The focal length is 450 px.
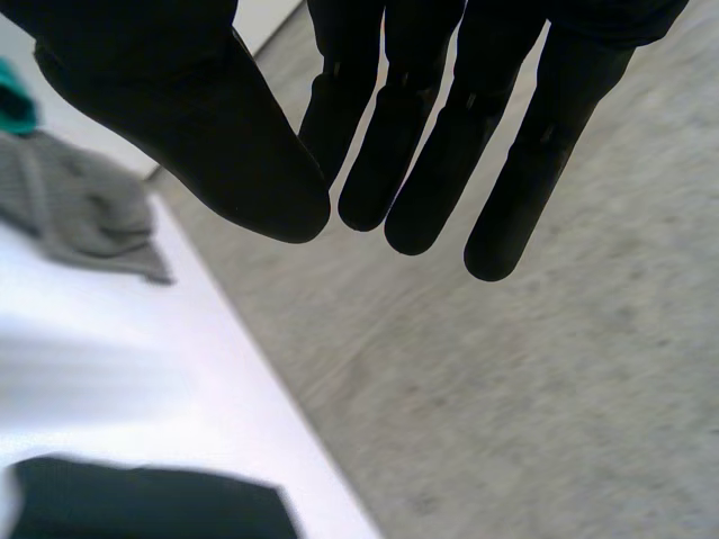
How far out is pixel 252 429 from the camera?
0.517 metres

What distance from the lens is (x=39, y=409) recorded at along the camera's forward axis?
32.7cm

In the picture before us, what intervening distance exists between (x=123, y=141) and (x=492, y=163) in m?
0.661

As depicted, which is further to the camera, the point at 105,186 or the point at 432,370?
the point at 432,370

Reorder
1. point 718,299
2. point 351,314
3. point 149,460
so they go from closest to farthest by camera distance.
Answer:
point 149,460
point 718,299
point 351,314

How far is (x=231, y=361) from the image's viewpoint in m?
0.601

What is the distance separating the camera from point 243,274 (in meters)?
0.751

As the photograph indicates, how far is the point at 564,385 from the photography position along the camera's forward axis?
51.5 centimetres

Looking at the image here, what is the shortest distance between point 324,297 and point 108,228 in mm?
305

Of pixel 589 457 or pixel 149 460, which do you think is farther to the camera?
pixel 589 457

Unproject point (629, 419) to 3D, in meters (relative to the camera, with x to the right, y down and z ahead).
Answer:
(0.294, 0.163, 0.481)

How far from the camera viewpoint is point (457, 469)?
54.1cm

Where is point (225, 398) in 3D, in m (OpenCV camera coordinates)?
(-0.158, 0.153, 0.522)

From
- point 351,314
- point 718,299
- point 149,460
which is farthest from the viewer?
point 351,314

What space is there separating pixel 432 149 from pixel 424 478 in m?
0.521

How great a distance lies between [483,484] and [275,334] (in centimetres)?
36.1

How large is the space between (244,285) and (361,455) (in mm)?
332

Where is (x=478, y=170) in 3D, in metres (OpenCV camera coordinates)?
(0.167, -0.139, 0.622)

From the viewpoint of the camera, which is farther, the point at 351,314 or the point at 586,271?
the point at 351,314

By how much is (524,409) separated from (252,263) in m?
0.471

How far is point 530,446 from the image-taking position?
51.5cm

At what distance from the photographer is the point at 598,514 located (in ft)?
1.551

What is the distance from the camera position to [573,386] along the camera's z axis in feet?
1.676
